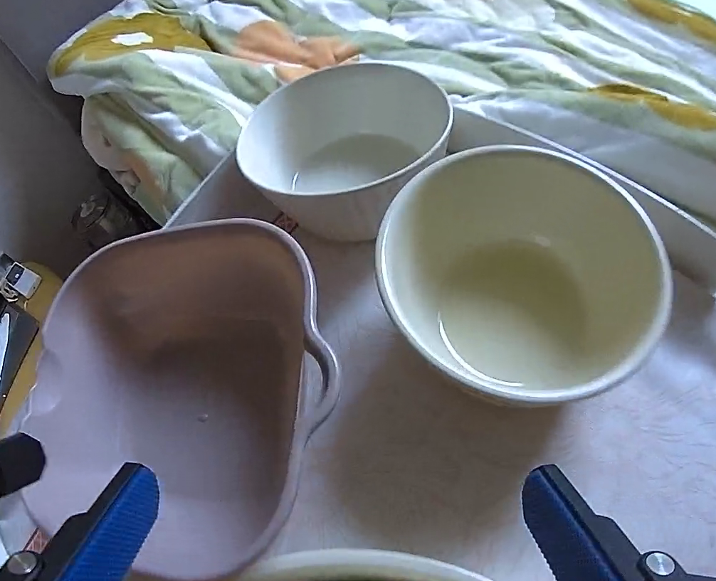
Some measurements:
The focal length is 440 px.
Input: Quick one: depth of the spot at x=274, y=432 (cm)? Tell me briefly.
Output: 18.1 cm.
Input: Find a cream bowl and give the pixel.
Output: x=522, y=295
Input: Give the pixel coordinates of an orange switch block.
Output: This image doesn't seem to have an orange switch block in it.
